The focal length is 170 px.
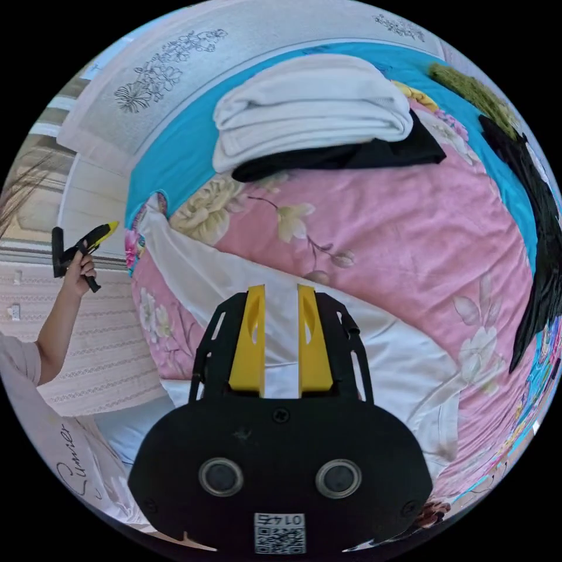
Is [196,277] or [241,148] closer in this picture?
[241,148]

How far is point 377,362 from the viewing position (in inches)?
6.37

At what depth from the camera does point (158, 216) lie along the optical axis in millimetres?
297

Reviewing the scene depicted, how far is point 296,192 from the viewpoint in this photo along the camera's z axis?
0.20 m

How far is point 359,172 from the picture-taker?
0.538 feet

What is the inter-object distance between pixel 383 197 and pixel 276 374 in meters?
0.26

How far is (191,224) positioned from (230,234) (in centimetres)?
9.7

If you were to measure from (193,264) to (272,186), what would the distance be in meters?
0.17

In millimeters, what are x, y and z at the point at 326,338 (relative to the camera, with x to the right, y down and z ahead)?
(21, 25, 78)

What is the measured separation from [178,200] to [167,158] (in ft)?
0.62

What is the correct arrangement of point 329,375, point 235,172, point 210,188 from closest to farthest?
1. point 329,375
2. point 235,172
3. point 210,188

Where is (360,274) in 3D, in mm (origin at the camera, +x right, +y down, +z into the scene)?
(84, -14, 168)

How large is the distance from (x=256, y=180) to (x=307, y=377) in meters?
0.24

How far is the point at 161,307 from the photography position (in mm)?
273

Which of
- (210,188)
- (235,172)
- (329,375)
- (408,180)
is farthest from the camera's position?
(210,188)

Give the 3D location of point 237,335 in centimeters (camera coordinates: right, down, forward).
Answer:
(-2.3, 2.4, 7.9)

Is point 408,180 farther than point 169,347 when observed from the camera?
No

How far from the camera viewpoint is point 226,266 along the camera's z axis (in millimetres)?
226

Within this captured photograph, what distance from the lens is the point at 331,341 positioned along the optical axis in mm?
76

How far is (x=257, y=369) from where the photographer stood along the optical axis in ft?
0.21

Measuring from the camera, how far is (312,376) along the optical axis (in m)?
0.06

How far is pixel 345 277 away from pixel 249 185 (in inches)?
7.64
